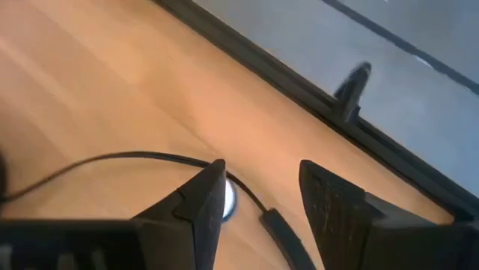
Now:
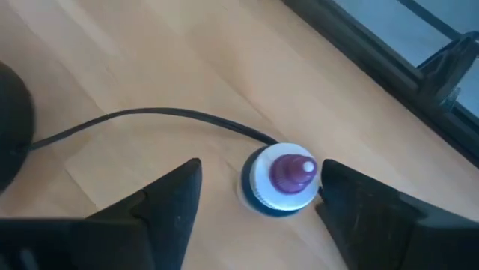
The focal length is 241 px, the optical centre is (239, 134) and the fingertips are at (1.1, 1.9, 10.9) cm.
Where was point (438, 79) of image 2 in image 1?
[345, 101]
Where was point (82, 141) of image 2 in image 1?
[54, 188]
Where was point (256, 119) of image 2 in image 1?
[208, 152]
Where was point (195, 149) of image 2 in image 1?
[159, 184]
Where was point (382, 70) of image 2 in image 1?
[305, 99]
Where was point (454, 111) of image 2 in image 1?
[358, 124]
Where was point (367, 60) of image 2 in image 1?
[294, 93]
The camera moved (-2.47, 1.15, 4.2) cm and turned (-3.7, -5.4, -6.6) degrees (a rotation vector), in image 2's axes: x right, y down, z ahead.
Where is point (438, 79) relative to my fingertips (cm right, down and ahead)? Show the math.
Match in image 1: (345, 101)
Lens distortion: small
Corrected for the turn = (345, 101) rotated by (3.7, 5.4, 6.6) degrees = (379, 98)
Parallax in x = 379 - 438 = -59 px
Pixels from centre = 379 - 239 = 140 px
Depth = (focal length × move right - pixels from centre × move ahead) / parallax = (241 × (-2.47) - 140 × 4.2) / (-59) = (-595.27 - 588) / (-59) = -1183.27 / (-59) = 20.1 cm
Right of the camera ≈ 16.9 cm
Down from the camera ≈ -4.7 cm
Offset = (right, down, depth) - fingertips = (16.9, -4.7, 20.1) - (1.1, 1.9, 10.9) = (15.8, -6.6, 9.2) cm
If I closed now, would that point be between the fingertips? no
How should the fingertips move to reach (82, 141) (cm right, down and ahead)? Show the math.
Match in image 1: (54, 188)
Lens distortion: small, but the shift is too small to rely on once the turn is undone
Estimated depth ≈ 19.0 cm
Right of the camera = (x - centre x) × depth / focal length = (82 - 239) × 19.0 / 241 = -12.4 cm
Down from the camera = (y - centre y) × depth / focal length = (141 - 134) × 19.0 / 241 = 0.6 cm
Offset = (right, down, depth) - fingertips = (-12.4, 0.6, 19.0) - (1.1, 1.9, 10.9) = (-13.5, -1.3, 8.1) cm
If I closed now, would that point be between the fingertips? no
